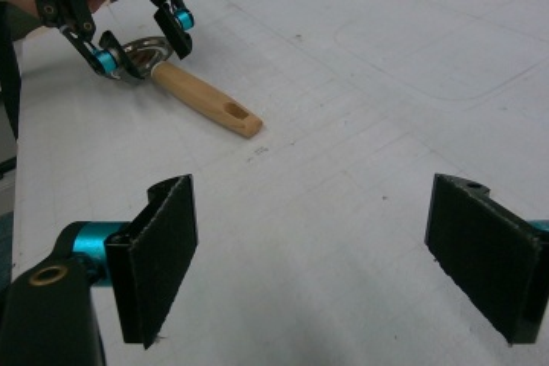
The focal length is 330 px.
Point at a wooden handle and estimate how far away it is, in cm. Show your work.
Pixel: (191, 89)
Edge pixels: (199, 110), (214, 87)
Apparent size = sqrt((214 - 199)^2 + (110 - 87)^2) = 27 px
True size ≈ 2.1 cm
Distance from the camera = focal length * true size / apparent size = 330 * 2.1 / 27 = 25.7 cm
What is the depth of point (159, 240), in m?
0.080
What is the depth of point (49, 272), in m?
0.063
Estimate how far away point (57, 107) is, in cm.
31.0
